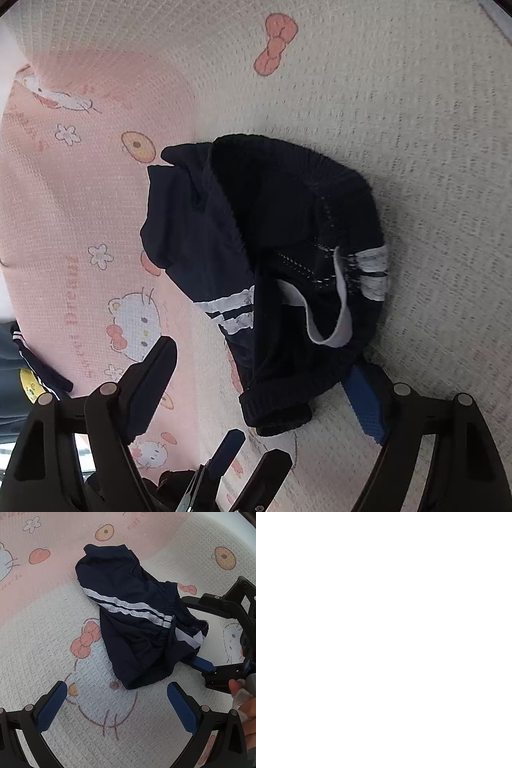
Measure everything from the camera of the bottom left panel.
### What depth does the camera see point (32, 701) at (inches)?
3.6 inches.

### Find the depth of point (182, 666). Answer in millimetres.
162 millimetres.

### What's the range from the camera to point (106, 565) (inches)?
6.6 inches.

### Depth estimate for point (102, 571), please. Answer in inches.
6.6 inches.

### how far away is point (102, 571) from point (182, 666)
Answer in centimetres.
18.6 centimetres.

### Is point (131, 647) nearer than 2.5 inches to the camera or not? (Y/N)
N.

